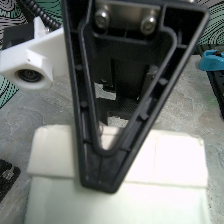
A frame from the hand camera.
What is the separation between the fingertips and the box at (x=164, y=203), in cm? Round it.
Answer: The box at (x=164, y=203) is 6 cm away.
